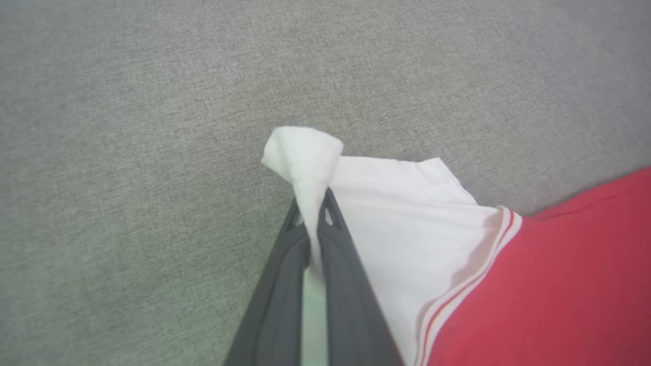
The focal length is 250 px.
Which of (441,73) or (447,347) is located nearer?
(447,347)

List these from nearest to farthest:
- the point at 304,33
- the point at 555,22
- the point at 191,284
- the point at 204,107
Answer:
the point at 191,284, the point at 204,107, the point at 304,33, the point at 555,22

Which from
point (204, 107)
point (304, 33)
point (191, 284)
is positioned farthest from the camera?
point (304, 33)

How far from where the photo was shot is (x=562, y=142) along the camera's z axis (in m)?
0.192

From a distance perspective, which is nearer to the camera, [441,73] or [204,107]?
[204,107]

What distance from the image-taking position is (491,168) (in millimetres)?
172

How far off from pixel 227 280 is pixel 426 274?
0.370 ft

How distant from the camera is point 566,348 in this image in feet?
0.511

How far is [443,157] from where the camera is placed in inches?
6.52

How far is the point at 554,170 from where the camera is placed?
18.4cm

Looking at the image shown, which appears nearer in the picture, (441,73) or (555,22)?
(441,73)

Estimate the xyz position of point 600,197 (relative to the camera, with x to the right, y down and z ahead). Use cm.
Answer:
(22.0, 1.9, 18.6)

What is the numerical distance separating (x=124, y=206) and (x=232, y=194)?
0.054 meters

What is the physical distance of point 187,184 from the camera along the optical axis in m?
0.135

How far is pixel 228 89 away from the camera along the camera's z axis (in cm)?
15.3

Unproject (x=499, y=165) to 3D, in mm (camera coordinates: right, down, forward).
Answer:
(124, -6, 174)

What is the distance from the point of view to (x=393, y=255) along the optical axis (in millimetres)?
147

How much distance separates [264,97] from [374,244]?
111 mm

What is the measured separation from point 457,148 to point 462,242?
63mm

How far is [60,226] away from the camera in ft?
0.390

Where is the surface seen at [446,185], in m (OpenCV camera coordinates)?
(0.079, 0.007, 0.160)

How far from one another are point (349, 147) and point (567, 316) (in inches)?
7.54

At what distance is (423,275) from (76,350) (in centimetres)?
18.2
